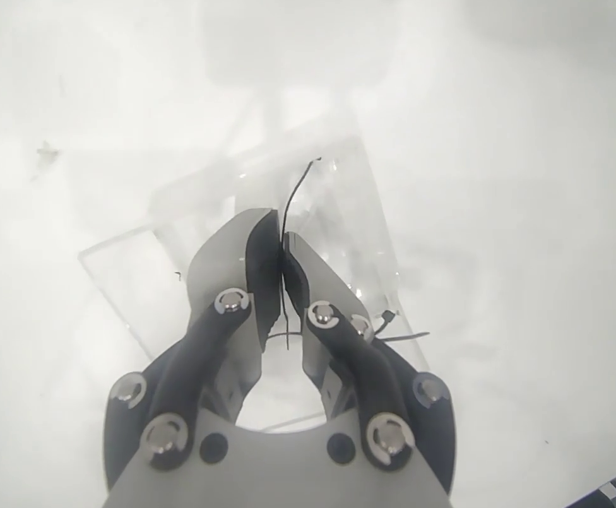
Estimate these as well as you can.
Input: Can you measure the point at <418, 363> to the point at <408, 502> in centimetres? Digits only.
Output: 11.4
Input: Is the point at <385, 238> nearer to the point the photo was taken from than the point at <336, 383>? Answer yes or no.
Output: no
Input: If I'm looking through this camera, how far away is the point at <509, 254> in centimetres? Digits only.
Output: 14.4
